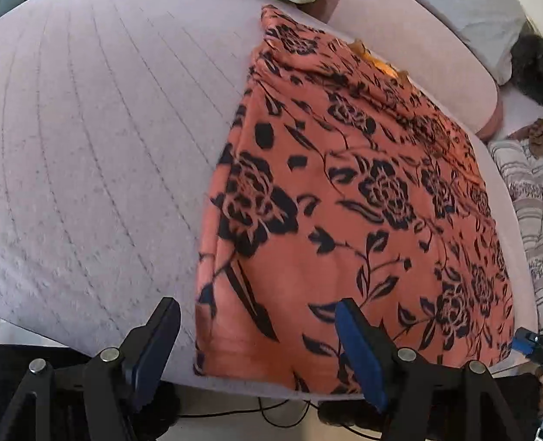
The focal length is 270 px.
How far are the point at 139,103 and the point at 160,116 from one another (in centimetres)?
2.3

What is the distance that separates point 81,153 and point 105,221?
5.5 cm

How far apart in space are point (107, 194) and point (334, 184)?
6.37 inches

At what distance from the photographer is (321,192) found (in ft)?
0.636

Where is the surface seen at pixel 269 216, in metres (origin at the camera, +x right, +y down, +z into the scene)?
(-0.001, -0.003, 0.166)

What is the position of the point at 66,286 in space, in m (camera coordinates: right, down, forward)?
(-0.108, 0.034, 0.106)

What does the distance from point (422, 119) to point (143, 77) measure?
40.7cm

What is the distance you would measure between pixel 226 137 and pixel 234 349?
14.6cm

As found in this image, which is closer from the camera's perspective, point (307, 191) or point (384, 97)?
point (307, 191)

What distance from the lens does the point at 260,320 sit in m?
0.137

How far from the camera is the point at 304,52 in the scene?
0.289m

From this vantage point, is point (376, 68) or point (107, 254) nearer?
point (107, 254)

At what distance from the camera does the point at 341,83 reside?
0.298m

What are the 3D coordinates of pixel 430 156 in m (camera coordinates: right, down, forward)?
(0.234, -0.095, 0.331)

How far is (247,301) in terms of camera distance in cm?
13.6

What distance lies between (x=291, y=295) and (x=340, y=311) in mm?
52

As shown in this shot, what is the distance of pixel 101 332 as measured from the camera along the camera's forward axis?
0.106m

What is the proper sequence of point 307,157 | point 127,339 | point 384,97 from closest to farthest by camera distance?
point 127,339, point 307,157, point 384,97

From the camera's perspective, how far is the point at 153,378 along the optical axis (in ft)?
0.229

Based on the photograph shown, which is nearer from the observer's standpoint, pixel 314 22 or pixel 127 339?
pixel 127 339

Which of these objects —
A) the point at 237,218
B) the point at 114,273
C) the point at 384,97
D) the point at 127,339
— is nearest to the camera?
the point at 127,339

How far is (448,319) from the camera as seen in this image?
19.6 cm

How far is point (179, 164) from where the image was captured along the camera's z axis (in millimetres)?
164
